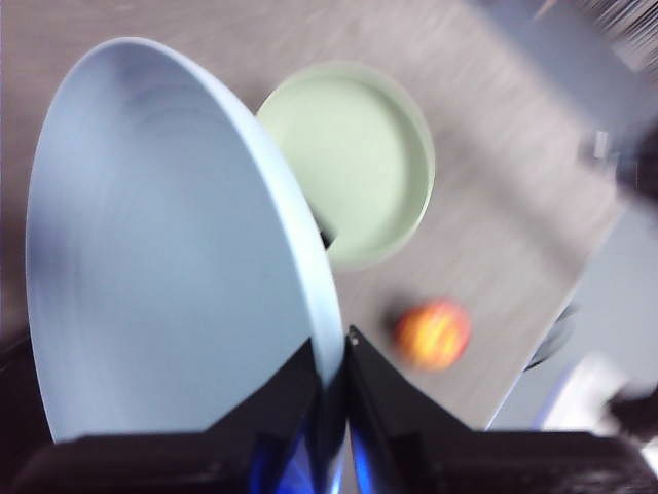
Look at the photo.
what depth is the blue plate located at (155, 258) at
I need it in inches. Close to 7.5in.
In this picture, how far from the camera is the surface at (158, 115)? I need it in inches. 6.8in or so.
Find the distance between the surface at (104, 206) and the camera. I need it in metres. I'd say 0.210m.
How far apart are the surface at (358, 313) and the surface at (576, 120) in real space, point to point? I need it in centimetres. Roughly 54.5cm in a straight line.
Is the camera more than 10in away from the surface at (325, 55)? yes
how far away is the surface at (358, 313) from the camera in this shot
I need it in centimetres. I'd say 52.3cm.
